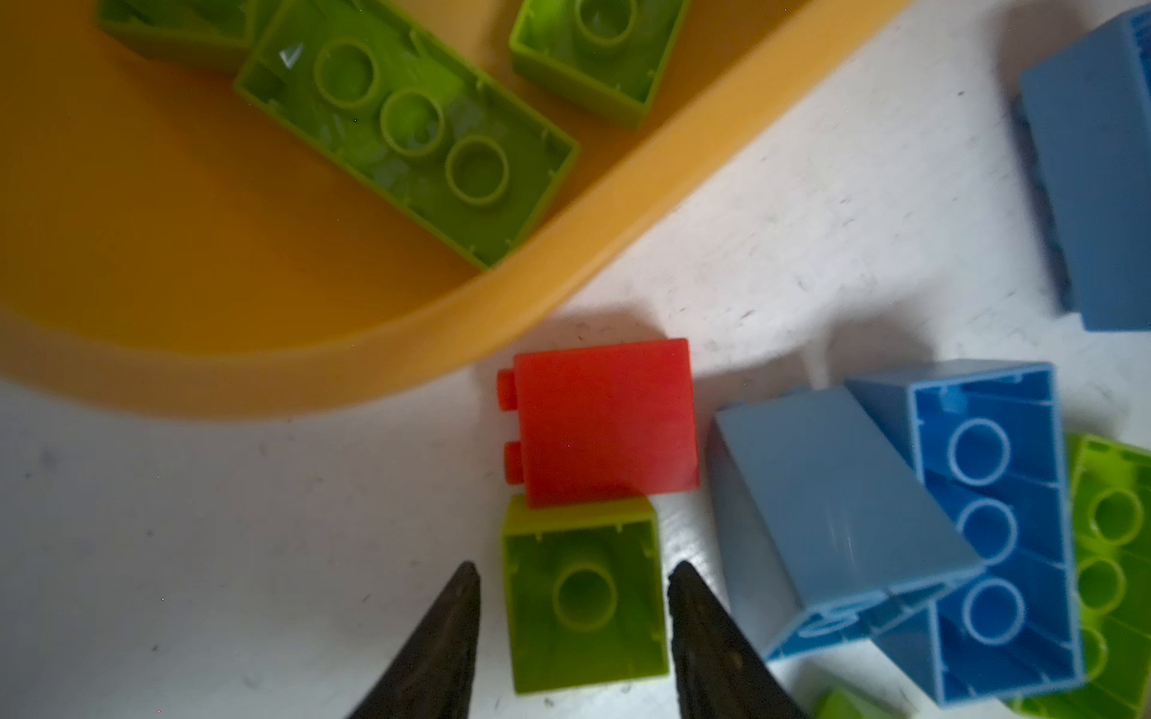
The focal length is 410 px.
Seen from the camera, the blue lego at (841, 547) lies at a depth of 7.1 centimetres.
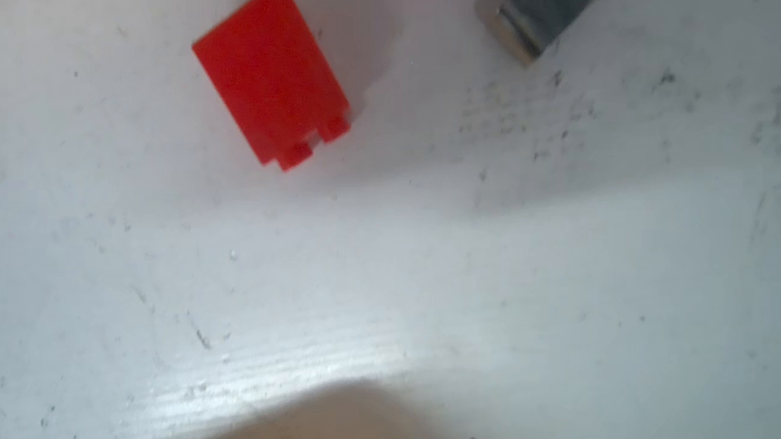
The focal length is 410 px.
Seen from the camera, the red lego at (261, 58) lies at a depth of 11.8 centimetres.
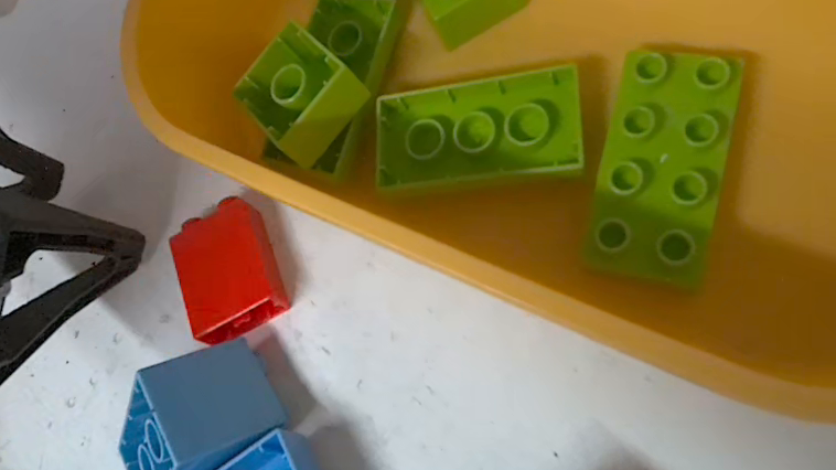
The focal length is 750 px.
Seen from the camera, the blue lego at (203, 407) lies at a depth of 22.8 centimetres.
